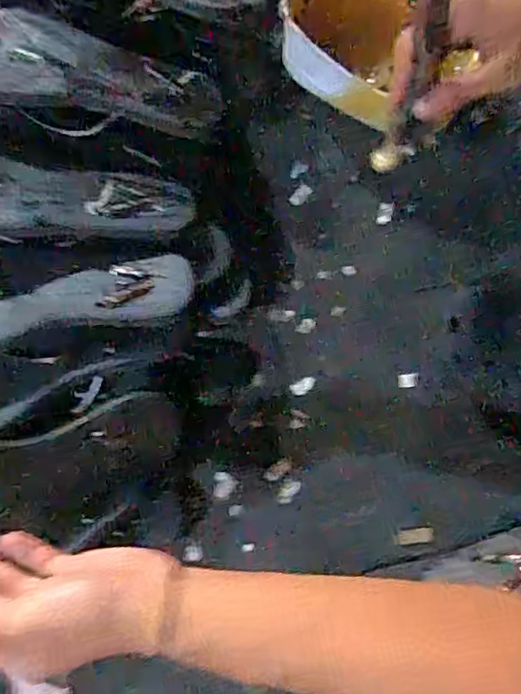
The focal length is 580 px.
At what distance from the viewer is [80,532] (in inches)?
20.32

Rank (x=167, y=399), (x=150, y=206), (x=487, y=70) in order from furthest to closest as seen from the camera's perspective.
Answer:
(x=167, y=399)
(x=150, y=206)
(x=487, y=70)

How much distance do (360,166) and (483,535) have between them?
0.38 meters

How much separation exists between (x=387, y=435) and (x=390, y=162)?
258 mm

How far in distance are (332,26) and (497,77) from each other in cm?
24.0

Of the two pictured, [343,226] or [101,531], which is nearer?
[101,531]

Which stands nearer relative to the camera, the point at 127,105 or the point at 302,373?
the point at 127,105

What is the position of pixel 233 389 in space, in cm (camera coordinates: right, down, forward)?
(-2.5, 3.9, 56.8)

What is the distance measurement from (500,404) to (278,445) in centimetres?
21.2

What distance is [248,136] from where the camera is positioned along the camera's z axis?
1.886ft

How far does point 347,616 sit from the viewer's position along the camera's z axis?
0.33 m

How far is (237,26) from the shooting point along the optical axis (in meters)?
0.54

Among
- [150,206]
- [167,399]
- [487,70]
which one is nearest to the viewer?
[487,70]

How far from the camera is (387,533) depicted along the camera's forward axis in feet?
1.77

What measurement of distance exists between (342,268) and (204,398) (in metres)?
0.19

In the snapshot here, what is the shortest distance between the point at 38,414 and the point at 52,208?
173 mm

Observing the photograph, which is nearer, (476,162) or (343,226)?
(476,162)

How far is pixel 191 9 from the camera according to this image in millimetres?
512

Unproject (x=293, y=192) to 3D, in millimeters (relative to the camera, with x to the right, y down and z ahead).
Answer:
(35, -164, 594)

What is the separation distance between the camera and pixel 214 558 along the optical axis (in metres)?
0.54

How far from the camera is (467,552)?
1.683ft

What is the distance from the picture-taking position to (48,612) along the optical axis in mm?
329

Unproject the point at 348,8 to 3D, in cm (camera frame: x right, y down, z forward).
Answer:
(8.9, -34.3, 55.4)
